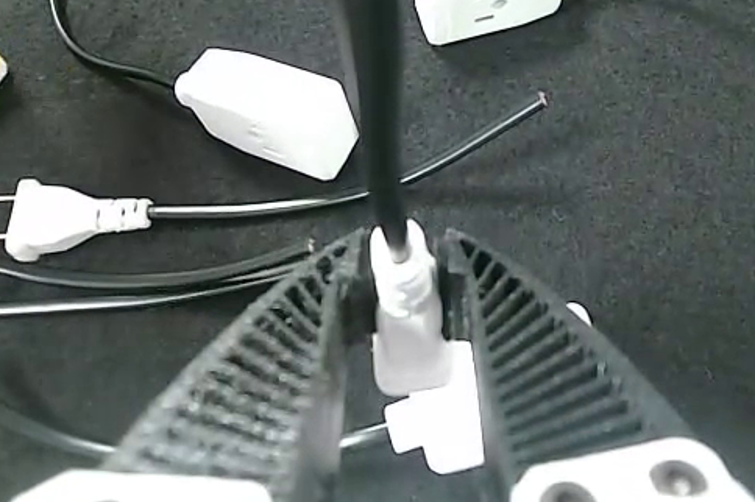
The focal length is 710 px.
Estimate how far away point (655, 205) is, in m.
0.210
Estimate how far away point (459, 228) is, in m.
0.210
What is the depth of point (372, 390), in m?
0.190
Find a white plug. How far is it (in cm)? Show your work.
Position in the image: (409, 335)
Edge pixels: (376, 312), (439, 303)
Size in pixels = sqrt((439 - 376)^2 + (312 - 303)^2) = 64 px
True size: about 1.1 cm
Depth = focal length * true size / size in pixels = 710 * 1.1 / 64 = 12.2 cm
